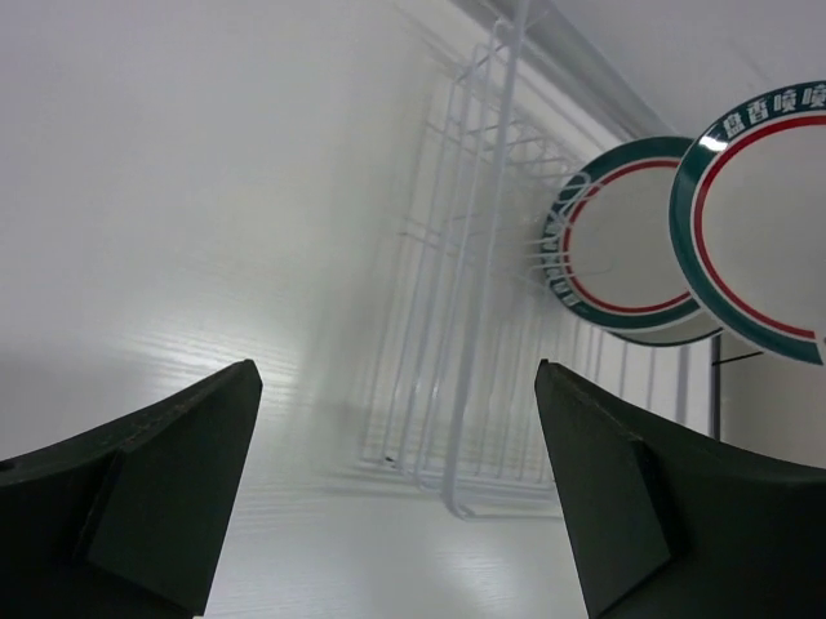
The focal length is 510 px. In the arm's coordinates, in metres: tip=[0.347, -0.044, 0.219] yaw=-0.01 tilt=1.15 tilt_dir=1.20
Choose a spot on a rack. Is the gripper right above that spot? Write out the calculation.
Rack: at (474, 316)
Spot straight below the gripper: (191, 383)
Error right in the image ≈ 0.250 m
Error up in the image ≈ 0.064 m
Image right, in the arm's axes = (cos(yaw), sin(yaw)) = (cos(-0.01), sin(-0.01)) = (1.000, -0.010)
Image up, in the arm's axes = (-sin(yaw), cos(yaw)) = (0.010, 1.000)
Move = error right · image right + error up · image up = 0.250 · (1.000, -0.010) + 0.064 · (0.010, 1.000) = (0.251, 0.061) m
Target = tip + move = (0.347, -0.044) + (0.251, 0.061) = (0.598, 0.017) m
Distance to move = √(0.251² + 0.061²) = 0.258 m
Lined up (within 0.02 m)? 0.258 ≥ 0.02, so no
